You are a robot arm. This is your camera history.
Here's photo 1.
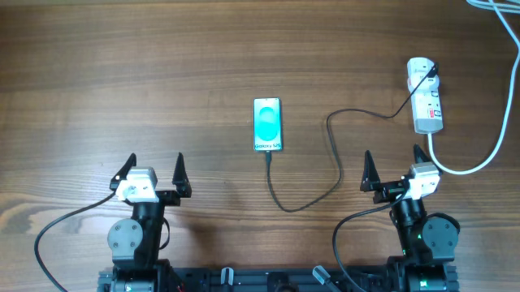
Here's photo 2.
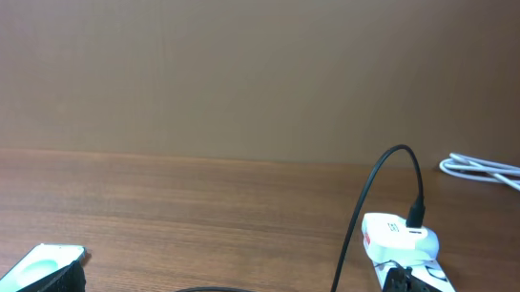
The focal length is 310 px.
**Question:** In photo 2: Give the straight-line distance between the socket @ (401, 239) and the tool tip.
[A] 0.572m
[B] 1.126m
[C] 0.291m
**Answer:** [C] 0.291m

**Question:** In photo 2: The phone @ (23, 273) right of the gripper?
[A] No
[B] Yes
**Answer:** [A] No

